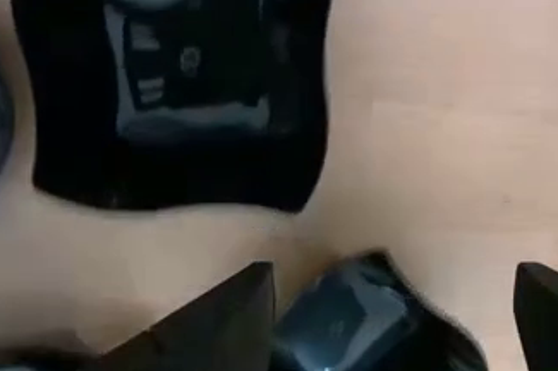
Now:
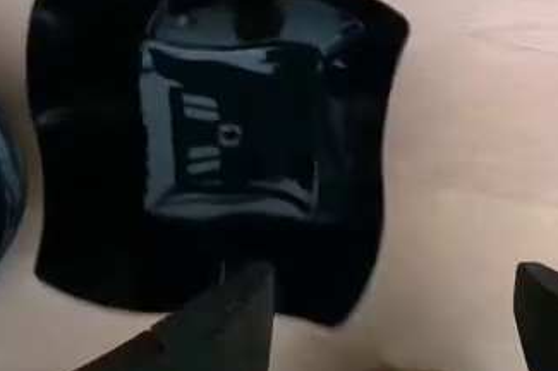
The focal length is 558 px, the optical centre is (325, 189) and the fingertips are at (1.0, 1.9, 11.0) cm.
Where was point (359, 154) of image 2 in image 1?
[304, 72]
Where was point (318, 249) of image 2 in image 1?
[274, 153]
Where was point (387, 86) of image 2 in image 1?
[325, 13]
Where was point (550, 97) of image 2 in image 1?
[462, 16]
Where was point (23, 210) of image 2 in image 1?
[13, 130]
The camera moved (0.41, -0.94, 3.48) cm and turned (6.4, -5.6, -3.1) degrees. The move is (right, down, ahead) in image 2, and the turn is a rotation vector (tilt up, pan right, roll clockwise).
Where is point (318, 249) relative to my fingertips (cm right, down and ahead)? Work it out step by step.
Match in image 1: (274, 153)
Lens distortion: small
Corrected for the turn = (274, 153) rotated by (-6.4, 5.6, 3.1) degrees = (329, 214)
Disparity in y = 214 − 249 = -35 px
Pixels from centre = 214 − 189 = 25 px
Depth = (focal length × move down − pixels from centre × move ahead) / disparity = (558 × (-0.94) − 25 × 3.48) / (-35) = (-524.52 − 87) / (-35) = -611.52 / (-35) = 17.5 cm
Right of the camera = (x − centre x) × depth / focal length = (318 − 325) × 17.5 / 558 = -0.2 cm
Down from the camera = (y − centre y) × depth / focal length = (249 − 189) × 17.5 / 558 = 1.9 cm
Offset = (right, down, depth) − fingertips = (-0.2, 1.9, 17.5) − (1.0, 1.9, 11.0) = (-1.2, 0.0, 6.5) cm
Would closing now pinch that exact spot? no
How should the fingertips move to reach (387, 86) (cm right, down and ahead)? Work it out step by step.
Match in image 1: (325, 13)
Lens distortion: small
Corrected for the turn = (325, 13) rotated by (-6.4, 5.6, 3.1) degrees = (387, 80)
Disparity in y = 80 − 86 = -6 px, too small to triangulate
Depth by eye ≈ 17.0 cm
Right of the camera = (x − centre x) × depth / focal length = (387 − 325) × 17.0 / 558 = 1.9 cm
Down from the camera = (y − centre y) × depth / focal length = (86 − 189) × 17.0 / 558 = -3.1 cm
Offset = (right, down, depth) − fingertips = (1.9, -3.1, 17.0) − (1.0, 1.9, 11.0) = (0.9, -5.0, 6.0) cm
Would closing now pinch that exact spot? no
